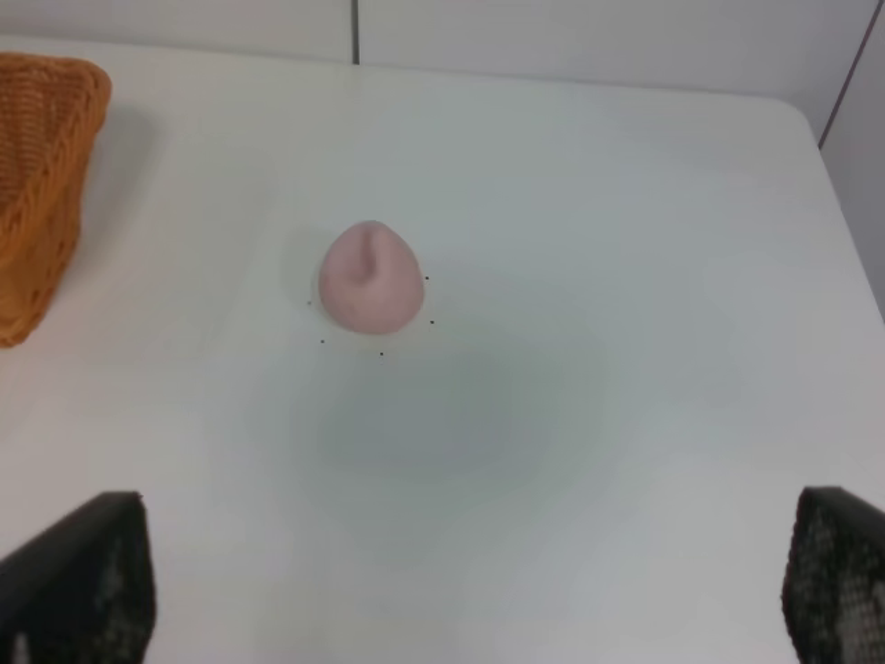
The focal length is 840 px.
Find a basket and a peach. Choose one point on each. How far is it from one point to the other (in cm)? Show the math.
Basket: pixel (42, 181), depth ≈ 44.9 cm
Peach: pixel (371, 277), depth ≈ 48.9 cm
Offset in the image plane ≈ 17.6 cm
Depth offset = 48.9 − 44.9 = 4.0 cm
Straight-line distance = √(offset in the image plane² + depth offset²) = √(17.6² + 4.0²) = 18.0 cm
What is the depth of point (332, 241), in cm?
55.5
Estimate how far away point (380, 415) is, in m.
0.465
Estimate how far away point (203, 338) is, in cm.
49.7
